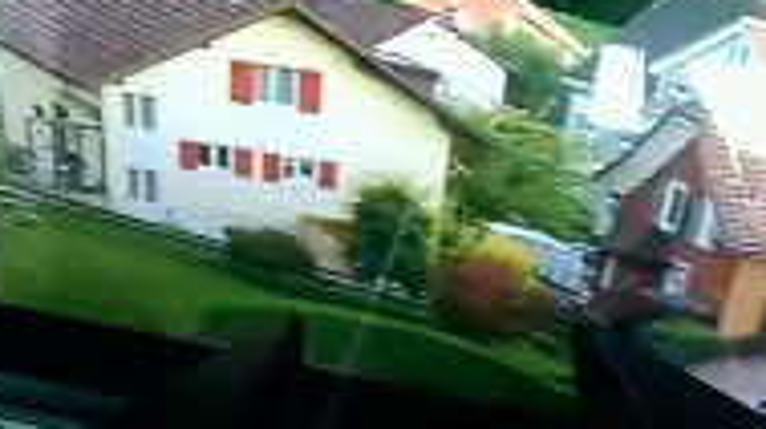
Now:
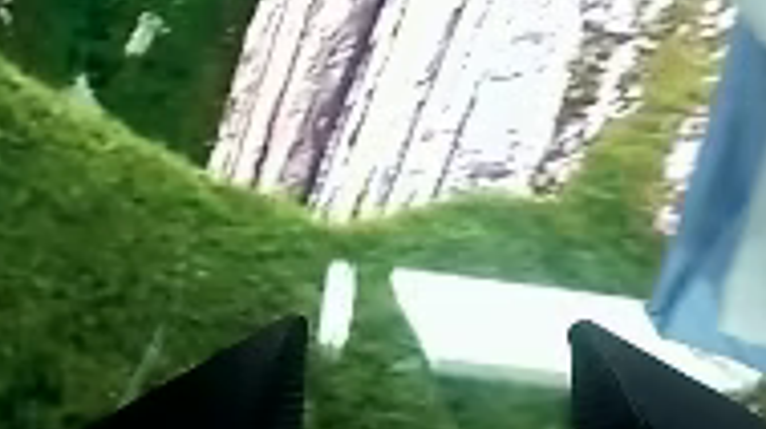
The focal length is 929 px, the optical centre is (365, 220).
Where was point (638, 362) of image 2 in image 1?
on the gripper
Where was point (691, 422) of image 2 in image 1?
on the gripper
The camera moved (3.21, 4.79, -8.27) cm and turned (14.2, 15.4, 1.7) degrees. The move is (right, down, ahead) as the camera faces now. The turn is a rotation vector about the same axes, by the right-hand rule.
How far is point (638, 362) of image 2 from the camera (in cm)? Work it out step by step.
In image 1: it moves with the camera, so can't triangulate
Depth ≈ 15.2 cm
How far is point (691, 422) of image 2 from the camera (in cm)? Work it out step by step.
In image 1: it moves with the camera, so can't triangulate
Depth ≈ 13.2 cm
